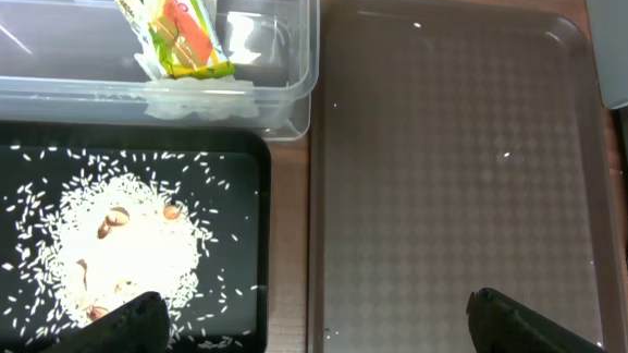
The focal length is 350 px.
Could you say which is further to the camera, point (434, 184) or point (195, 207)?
point (434, 184)

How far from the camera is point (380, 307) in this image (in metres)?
0.310

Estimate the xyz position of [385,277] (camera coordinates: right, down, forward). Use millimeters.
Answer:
(65, 91, 316)

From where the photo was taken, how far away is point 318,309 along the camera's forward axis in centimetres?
30.4

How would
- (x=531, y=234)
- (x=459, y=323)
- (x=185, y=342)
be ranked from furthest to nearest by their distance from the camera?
(x=531, y=234) > (x=459, y=323) > (x=185, y=342)

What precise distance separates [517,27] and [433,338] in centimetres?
33.4

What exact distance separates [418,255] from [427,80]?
17.4 centimetres

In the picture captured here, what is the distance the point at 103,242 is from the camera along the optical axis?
29.2cm

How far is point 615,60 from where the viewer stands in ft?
1.216

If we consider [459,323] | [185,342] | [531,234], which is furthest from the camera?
[531,234]

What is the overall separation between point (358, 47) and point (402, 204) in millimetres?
162

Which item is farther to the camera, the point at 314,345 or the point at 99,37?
the point at 99,37

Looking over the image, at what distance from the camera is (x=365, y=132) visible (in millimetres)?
340

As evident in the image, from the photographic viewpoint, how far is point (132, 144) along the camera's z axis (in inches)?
11.94

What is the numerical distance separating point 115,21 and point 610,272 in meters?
0.532

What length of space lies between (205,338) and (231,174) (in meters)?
0.139

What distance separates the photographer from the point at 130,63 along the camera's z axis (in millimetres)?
325

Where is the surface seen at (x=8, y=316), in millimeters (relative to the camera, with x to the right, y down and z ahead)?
(-239, 109, 274)

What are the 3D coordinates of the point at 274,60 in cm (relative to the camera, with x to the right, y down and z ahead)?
(-3.7, -11.1, 34.1)

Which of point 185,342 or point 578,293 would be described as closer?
point 185,342

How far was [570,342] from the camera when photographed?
63mm

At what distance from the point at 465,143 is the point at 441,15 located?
13.8 centimetres

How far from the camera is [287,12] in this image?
34.9cm
